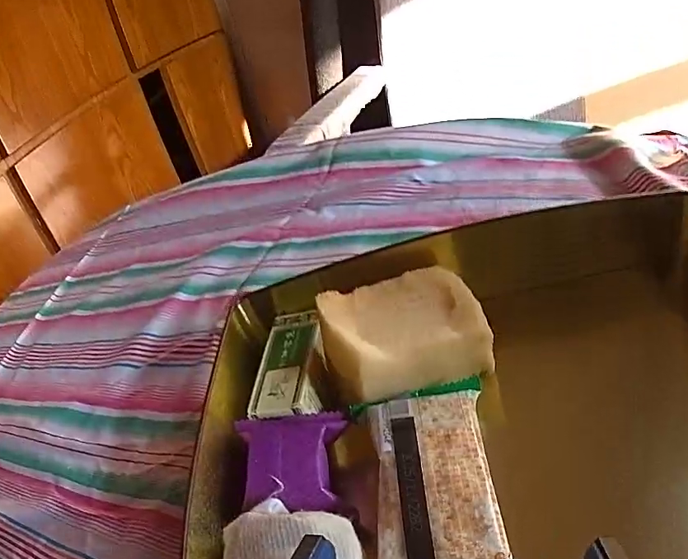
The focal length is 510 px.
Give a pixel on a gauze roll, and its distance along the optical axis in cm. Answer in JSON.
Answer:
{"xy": [264, 556], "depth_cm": 15.8}

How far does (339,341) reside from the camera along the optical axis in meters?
0.228

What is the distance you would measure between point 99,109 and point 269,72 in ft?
1.784

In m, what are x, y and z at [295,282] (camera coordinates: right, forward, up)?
(-0.027, 0.287, -0.001)

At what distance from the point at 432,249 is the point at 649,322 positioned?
12.8cm

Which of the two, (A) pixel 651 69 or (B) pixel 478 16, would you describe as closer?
(A) pixel 651 69

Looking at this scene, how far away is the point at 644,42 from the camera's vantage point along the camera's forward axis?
0.737 metres

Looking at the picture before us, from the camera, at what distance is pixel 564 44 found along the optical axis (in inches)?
31.76

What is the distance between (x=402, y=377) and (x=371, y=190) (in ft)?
0.838

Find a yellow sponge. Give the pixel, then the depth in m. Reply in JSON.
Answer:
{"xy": [407, 328], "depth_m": 0.234}

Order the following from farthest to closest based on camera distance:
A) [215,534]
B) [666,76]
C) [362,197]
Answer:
[666,76] → [362,197] → [215,534]

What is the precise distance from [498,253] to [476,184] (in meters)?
0.153

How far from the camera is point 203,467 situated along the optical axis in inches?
7.87

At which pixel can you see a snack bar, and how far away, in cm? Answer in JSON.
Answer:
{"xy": [449, 503], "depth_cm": 17.1}

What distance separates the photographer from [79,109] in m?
0.876

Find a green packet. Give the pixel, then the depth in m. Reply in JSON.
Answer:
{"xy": [284, 375], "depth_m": 0.253}

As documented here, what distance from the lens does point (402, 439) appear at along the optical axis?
199mm

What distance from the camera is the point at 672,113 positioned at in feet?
2.518

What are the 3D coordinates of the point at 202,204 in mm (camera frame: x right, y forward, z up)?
(-163, 564, 91)

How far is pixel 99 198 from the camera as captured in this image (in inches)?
36.79

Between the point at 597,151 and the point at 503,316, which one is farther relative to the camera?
the point at 597,151
